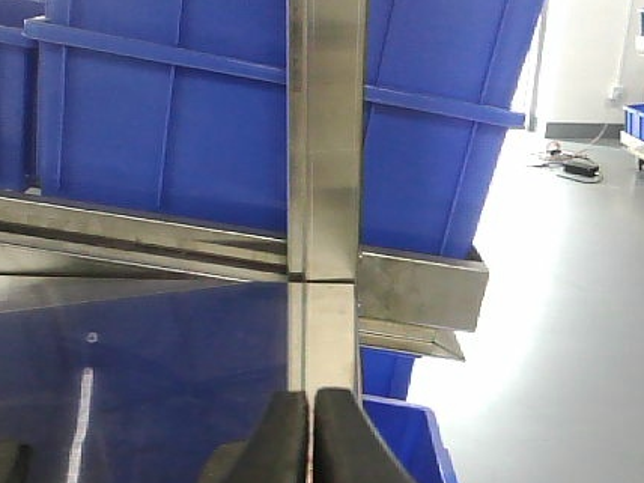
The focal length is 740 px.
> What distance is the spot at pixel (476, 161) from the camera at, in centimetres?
Roughly 74.3 cm.
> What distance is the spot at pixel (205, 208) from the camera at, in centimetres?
Roughly 74.8 cm.
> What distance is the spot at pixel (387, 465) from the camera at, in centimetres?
Roughly 9.2 cm.
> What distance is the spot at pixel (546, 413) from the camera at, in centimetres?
Roughly 215.7 cm.
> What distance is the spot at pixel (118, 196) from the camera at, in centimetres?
Roughly 74.7 cm.
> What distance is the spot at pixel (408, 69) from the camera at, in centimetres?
Roughly 71.0 cm.
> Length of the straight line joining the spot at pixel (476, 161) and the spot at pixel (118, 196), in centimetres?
About 35.8 cm, straight-line.
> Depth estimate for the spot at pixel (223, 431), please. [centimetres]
Around 43.9 cm.
